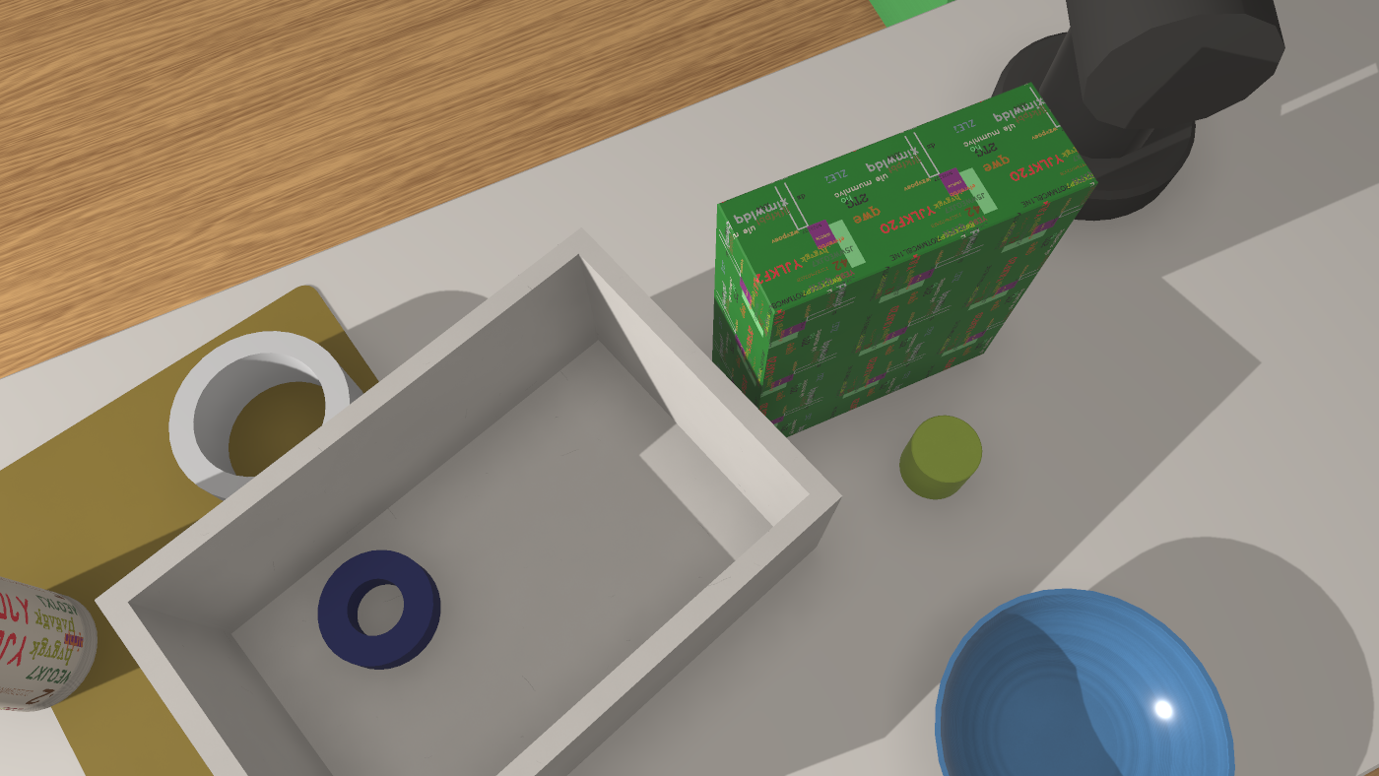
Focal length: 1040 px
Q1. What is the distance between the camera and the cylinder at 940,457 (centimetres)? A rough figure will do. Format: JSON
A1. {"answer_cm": 60}

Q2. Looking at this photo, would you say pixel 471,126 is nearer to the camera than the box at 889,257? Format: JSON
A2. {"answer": false}

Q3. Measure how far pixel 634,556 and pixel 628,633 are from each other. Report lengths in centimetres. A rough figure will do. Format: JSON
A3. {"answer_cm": 4}

